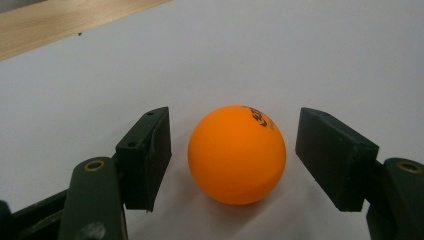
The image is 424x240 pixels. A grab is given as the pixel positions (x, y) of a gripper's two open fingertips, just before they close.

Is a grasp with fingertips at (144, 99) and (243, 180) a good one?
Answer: No

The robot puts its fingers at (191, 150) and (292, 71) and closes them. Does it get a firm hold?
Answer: No

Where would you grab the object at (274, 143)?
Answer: [[169, 147], [299, 190]]

